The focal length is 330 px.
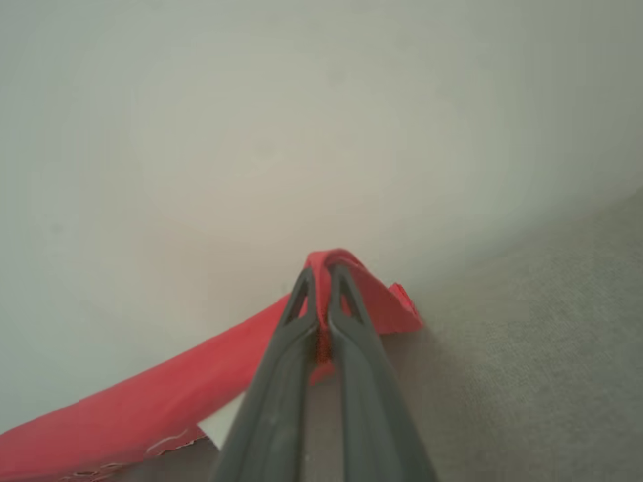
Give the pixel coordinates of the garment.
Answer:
(108,415)

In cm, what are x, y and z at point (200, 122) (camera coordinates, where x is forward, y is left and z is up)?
(35.0, 12.4, 12.2)

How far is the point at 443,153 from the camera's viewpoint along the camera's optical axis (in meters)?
0.34

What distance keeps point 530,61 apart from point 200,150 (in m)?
0.34

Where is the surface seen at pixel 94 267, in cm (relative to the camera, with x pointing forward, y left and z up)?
(43.5, 29.9, -3.5)

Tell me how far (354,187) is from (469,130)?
0.13 metres

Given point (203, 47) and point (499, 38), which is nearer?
point (499, 38)

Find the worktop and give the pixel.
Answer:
[577, 335]

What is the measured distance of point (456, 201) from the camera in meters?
0.37

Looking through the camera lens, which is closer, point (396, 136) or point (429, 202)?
point (396, 136)

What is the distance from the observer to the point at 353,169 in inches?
14.14

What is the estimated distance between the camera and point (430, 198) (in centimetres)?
37.1

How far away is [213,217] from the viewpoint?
1.302 ft

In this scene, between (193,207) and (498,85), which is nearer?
(498,85)

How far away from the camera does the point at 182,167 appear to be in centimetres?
37.2

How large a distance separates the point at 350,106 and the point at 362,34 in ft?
0.20

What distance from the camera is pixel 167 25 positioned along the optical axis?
0.32m

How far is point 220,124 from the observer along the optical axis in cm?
34.8

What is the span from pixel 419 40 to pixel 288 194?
0.645ft
